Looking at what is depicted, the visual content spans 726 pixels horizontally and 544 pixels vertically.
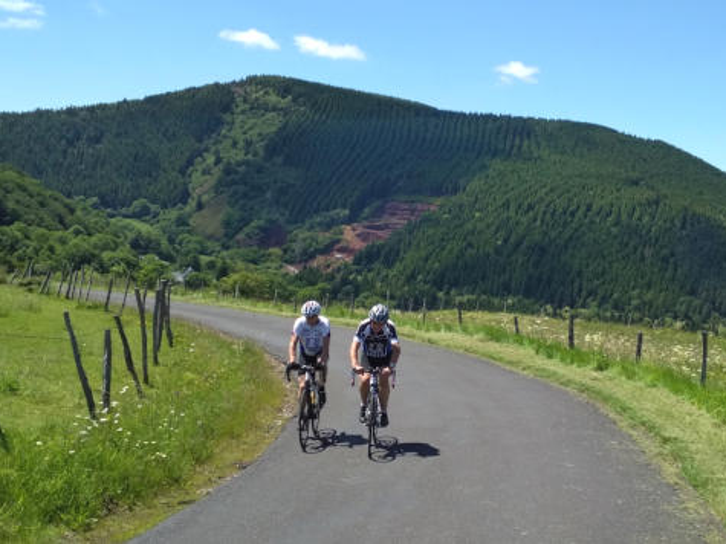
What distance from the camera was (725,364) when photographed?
25.4 m

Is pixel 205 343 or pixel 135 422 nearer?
pixel 135 422

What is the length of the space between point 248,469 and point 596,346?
21371 millimetres

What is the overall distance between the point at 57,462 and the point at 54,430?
1.81 meters

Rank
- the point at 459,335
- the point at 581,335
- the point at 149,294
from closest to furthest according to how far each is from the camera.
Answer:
the point at 459,335, the point at 581,335, the point at 149,294

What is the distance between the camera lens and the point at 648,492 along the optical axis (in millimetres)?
8698

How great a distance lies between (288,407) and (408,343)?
12.8 m

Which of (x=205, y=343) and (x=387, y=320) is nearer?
(x=387, y=320)

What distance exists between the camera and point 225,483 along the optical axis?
30.5 ft

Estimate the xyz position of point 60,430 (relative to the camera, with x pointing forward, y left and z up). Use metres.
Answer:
(10.51, 3.92, -2.06)

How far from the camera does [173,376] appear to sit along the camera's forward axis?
16611 mm

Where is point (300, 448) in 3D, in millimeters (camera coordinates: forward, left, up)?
(10919, 858, -2451)

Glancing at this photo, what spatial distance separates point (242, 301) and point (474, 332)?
27.4 m

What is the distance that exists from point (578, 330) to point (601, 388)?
23.1 m

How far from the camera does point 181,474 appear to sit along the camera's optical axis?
31.2ft

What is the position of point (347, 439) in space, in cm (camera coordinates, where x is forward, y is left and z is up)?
(1152, 22, -246)

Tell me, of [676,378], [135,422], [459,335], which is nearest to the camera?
[135,422]

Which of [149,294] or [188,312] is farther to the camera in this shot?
[149,294]

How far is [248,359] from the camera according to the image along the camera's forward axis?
782 inches

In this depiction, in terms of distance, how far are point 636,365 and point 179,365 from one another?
11.3 m

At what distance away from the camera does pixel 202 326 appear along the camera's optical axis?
98.0 ft

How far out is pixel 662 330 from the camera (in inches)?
1762

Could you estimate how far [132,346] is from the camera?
2288 centimetres
